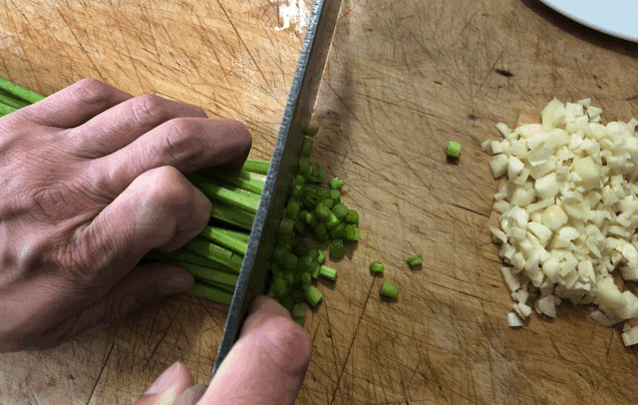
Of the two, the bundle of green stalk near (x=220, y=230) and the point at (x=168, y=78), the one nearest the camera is the bundle of green stalk near (x=220, y=230).
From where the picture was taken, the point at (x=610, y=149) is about 9 inches away.
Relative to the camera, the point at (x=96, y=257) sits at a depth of 7 inches.
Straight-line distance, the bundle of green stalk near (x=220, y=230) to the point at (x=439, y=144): 4 inches.
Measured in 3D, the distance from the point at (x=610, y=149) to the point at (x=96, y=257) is 8 inches.
